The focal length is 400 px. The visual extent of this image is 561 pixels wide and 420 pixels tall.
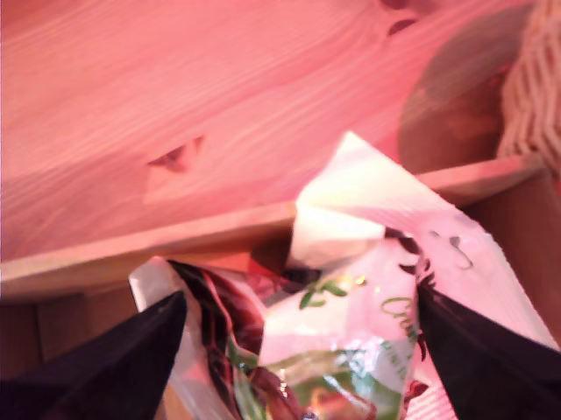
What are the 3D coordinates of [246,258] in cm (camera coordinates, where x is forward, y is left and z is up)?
(17.8, 1.8, -2.0)

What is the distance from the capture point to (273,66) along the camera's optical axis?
0.660 ft

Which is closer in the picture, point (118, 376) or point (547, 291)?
point (118, 376)

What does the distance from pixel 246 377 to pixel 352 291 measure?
0.042 meters

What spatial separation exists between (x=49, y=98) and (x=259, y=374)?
6.48 inches

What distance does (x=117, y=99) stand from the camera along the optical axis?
0.193 m

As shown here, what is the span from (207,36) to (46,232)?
0.122 meters

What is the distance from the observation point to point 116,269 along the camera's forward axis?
136mm

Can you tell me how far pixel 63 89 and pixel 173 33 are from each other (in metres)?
0.060

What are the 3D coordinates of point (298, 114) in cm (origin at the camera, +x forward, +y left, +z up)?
(19.7, -0.6, 5.0)

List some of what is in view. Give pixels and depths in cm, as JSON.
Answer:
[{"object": "white-and-green egg bag", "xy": [368, 340], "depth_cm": 11.4}]

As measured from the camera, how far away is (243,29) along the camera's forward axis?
8.05 inches

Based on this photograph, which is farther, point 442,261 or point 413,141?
point 413,141

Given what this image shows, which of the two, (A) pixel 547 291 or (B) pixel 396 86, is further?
(B) pixel 396 86

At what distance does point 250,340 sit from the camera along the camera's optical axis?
0.122 m

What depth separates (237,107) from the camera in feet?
0.642

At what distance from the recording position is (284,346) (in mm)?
116

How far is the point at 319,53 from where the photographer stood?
0.669 feet
